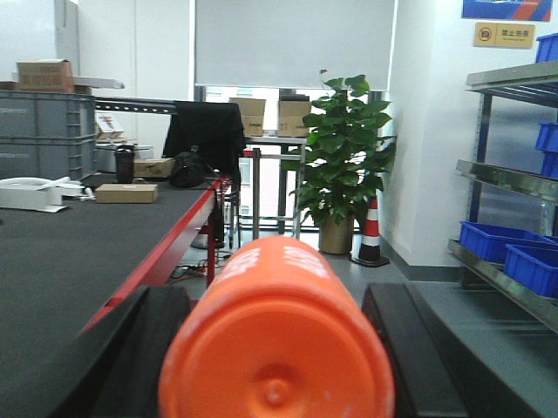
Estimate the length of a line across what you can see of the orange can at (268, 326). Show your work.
Physical size ≈ 3.8 cm
Opposite edges: (181, 326), (371, 326)
Size in the image = 371 - 181 = 190 px
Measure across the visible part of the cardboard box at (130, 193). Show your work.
Physical size ≈ 22.6 cm
Opposite edges: (95, 193), (157, 193)
Size in the image = 157 - 95 = 62 px
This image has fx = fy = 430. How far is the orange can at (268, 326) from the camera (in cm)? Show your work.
Depth = focal length * physical size / size in the image = 430 * 3.8 / 190 = 8.6 cm
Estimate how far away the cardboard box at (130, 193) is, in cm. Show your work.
Depth = focal length * physical size / size in the image = 430 * 22.6 / 62 = 156.7 cm
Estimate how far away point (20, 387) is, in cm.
7.0
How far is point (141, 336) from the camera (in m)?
0.093
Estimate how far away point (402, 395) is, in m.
0.077
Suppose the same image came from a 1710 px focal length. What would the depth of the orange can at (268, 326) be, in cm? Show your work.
Depth = focal length * physical size / size in the image = 1710 * 3.8 / 190 = 34.2 cm
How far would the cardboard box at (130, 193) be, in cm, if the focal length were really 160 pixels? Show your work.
Depth = focal length * physical size / size in the image = 160 * 22.6 / 62 = 58.3 cm
